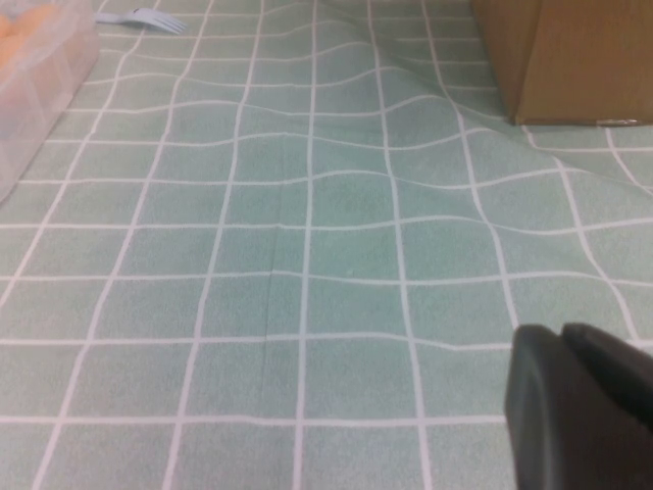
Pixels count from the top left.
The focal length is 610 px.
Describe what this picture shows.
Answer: A green cloth with a white grid pattern covers a surface, with a brown cardboard box at the top right, a clear container of orange items and a fork at the top left, and a dark gripper part at the lower right.
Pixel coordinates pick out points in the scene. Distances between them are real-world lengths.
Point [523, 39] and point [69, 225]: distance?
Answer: ~24.3 cm
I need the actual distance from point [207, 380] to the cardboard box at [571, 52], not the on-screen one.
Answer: ~23.7 cm
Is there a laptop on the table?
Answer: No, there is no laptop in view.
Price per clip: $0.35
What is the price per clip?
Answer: The price per clip is $0.35.
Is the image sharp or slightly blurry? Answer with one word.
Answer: Blurry
